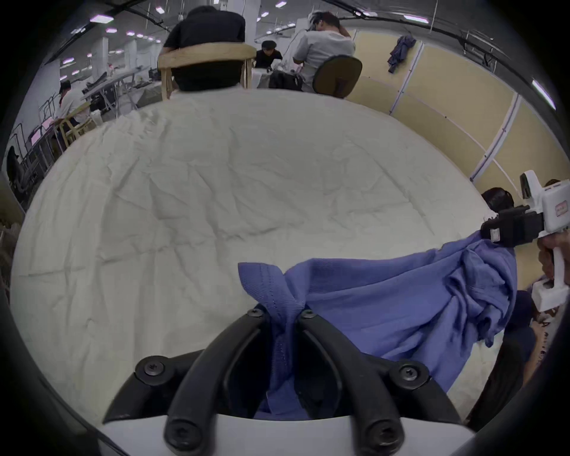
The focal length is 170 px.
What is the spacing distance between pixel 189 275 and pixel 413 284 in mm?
210

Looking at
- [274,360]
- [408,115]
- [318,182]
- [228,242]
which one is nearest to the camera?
[274,360]

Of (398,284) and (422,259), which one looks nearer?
(398,284)

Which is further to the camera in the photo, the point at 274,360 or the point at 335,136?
the point at 335,136

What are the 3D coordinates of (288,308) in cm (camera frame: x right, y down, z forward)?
(0.2, 4.6, 9.2)

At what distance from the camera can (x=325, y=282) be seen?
0.126 m

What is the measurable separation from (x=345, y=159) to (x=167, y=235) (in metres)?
0.291

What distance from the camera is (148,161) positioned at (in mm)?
200

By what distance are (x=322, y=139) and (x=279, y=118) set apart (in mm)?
122

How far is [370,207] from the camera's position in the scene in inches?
8.35

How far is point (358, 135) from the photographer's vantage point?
37.1cm

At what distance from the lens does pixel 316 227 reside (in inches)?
6.98

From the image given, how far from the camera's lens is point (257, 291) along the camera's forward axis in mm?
100

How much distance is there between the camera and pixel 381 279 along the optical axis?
136 mm

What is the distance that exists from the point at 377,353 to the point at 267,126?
0.385 m

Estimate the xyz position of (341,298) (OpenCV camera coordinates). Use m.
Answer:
(0.044, 0.055, 0.121)

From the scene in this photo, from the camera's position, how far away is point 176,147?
0.745ft

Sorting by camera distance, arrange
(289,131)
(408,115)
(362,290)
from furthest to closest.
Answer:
(408,115) → (289,131) → (362,290)

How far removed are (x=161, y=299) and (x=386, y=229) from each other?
0.855ft

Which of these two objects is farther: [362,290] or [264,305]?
[362,290]

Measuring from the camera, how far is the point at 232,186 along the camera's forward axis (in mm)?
191

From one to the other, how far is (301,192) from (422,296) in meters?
0.181

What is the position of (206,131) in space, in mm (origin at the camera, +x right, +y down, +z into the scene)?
(-151, -187, 266)
